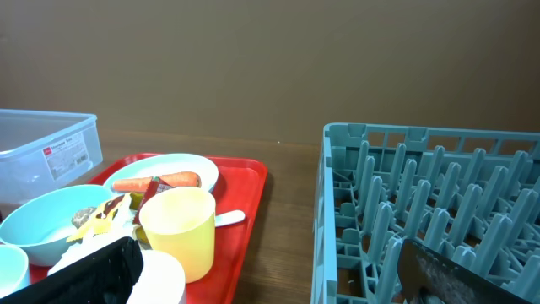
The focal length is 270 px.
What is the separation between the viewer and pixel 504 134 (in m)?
0.415

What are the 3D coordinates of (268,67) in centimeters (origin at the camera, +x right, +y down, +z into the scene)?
(0.3, -17.8, 57.9)

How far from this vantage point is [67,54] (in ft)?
2.196

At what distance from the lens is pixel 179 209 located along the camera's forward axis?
31.4 centimetres

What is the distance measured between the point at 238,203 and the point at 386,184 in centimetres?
24.2

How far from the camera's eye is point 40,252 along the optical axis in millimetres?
298

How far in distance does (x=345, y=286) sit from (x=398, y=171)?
0.218 m

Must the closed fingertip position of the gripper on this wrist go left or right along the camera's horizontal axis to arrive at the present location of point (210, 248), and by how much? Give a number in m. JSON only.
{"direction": "left", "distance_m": 0.061}

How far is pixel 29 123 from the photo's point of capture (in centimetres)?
56.2

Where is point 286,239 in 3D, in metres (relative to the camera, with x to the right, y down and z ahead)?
(0.025, 0.116, 0.360)

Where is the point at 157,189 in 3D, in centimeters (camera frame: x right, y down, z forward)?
(-12.3, 4.3, 30.5)

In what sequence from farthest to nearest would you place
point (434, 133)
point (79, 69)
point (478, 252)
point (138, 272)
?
point (79, 69), point (434, 133), point (478, 252), point (138, 272)

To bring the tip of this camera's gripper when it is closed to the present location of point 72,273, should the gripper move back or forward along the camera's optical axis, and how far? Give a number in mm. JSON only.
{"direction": "back", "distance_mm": 29}

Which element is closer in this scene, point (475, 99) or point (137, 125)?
point (475, 99)

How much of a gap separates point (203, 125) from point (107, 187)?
279 millimetres

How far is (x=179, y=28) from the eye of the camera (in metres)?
0.583

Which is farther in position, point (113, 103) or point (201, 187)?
point (113, 103)

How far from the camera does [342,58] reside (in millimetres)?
542

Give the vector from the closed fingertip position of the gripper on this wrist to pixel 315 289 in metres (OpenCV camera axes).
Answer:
(0.042, 0.083, 0.138)

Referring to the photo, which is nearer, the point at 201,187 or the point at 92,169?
the point at 201,187

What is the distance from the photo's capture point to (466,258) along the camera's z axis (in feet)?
0.684

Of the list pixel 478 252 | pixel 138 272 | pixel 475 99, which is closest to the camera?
pixel 138 272

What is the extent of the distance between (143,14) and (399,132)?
1.869 feet

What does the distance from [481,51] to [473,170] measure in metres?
0.237

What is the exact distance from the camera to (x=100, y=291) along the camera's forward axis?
0.075 metres

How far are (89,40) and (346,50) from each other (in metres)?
0.589

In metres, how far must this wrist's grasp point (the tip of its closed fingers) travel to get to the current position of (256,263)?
0.249
